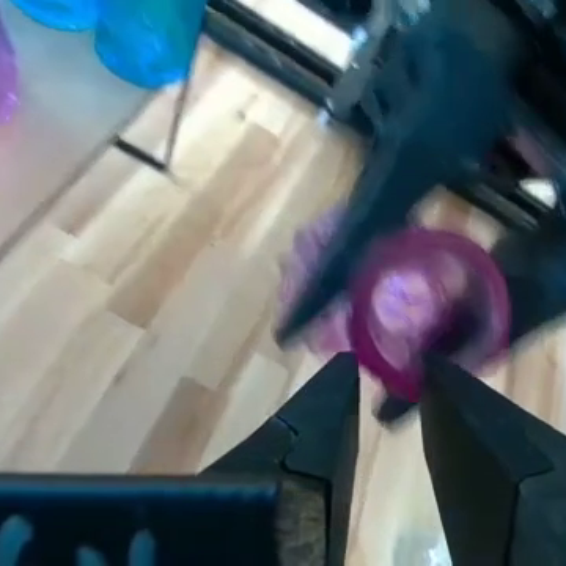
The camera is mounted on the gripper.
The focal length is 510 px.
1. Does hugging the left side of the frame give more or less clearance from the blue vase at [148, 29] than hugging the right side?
less
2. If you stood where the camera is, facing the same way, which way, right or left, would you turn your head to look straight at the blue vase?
left
